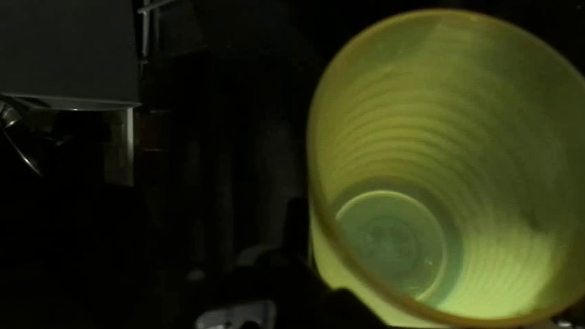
- Find the depth of pixel (223, 31).
- 25.5cm.
- Compared with pixel (380, 245), is pixel (284, 118) farther from the camera? (yes/no)
- yes
- Guess how far pixel (155, 146) is from the lens.
- 64.3cm from the camera.
